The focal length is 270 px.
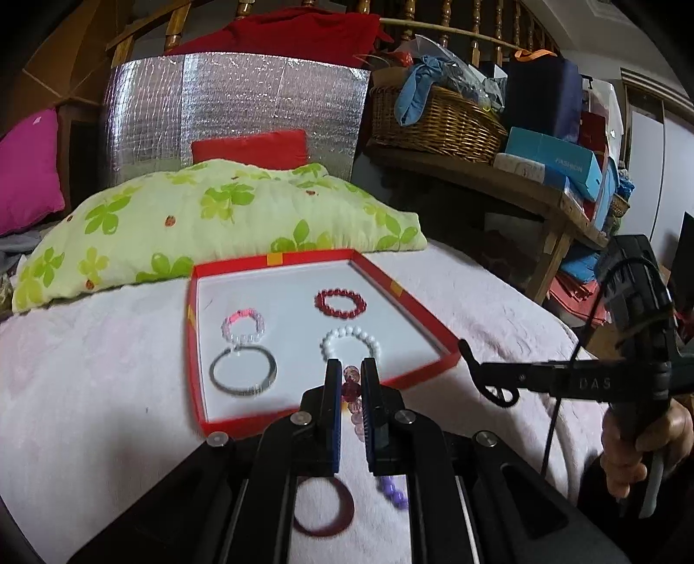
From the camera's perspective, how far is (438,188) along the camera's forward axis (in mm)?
1076

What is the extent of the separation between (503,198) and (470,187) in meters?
0.113

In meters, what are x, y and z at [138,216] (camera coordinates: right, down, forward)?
(-0.334, -0.129, 0.314)

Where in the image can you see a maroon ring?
[323,506]

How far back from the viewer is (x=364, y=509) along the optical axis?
0.142 metres

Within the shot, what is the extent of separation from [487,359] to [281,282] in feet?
0.994

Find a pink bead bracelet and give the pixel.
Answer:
[352, 391]

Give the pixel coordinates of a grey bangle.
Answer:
[243,373]

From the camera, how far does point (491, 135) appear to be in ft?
2.092

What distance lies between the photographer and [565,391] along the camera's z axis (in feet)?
0.356

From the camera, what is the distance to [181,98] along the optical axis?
584 mm

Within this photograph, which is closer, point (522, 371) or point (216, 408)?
point (522, 371)

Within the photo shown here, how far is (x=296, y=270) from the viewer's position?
1.352 ft

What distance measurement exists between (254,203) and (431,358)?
362 millimetres

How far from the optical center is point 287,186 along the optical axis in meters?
0.467

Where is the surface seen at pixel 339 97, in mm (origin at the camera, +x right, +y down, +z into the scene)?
(-28, -754, 799)

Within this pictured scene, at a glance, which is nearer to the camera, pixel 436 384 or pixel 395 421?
pixel 395 421

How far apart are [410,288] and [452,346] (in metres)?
0.167

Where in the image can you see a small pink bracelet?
(243, 326)

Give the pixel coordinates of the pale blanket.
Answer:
[87,391]

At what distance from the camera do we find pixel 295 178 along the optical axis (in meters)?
0.643

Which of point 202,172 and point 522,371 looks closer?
point 522,371
